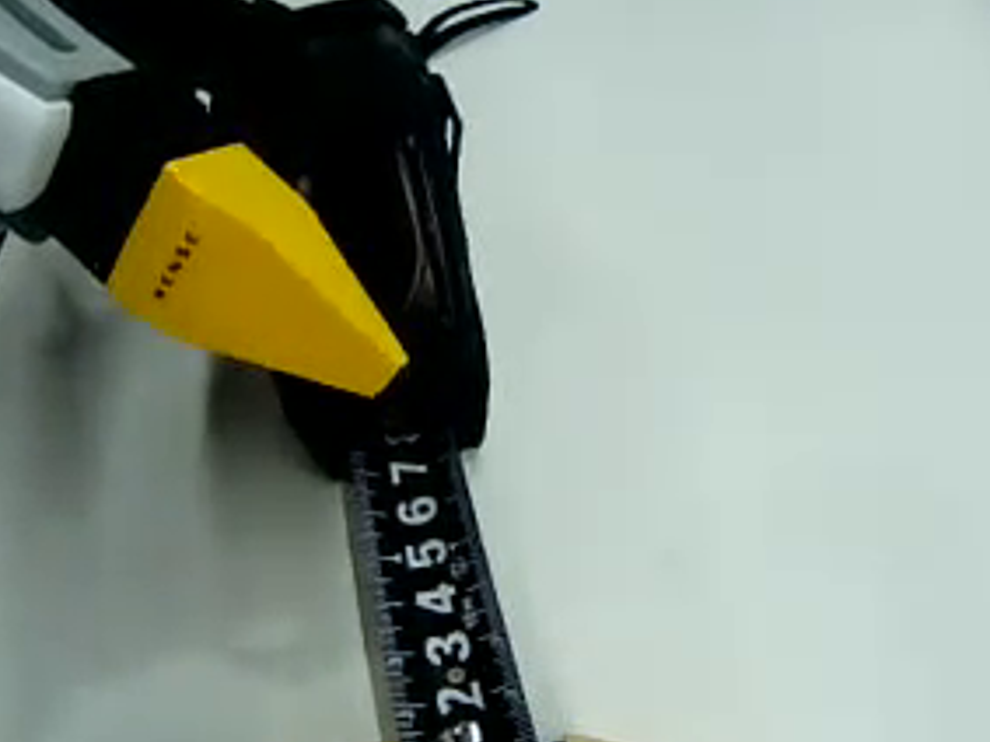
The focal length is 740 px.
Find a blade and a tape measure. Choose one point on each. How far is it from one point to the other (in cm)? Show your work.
Blade: at (425, 593), depth ≈ 12.9 cm
Tape measure: at (404, 208), depth ≈ 13.2 cm
Difference across the image ≈ 7.0 cm
Depth difference = 13.2 - 12.9 = 0.3 cm
Distance = √(difference across the image² + depth difference²) = √(7.0² + 0.3²) = 7.0 cm
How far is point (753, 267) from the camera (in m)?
0.195
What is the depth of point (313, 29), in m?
0.129
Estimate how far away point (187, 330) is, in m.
0.118
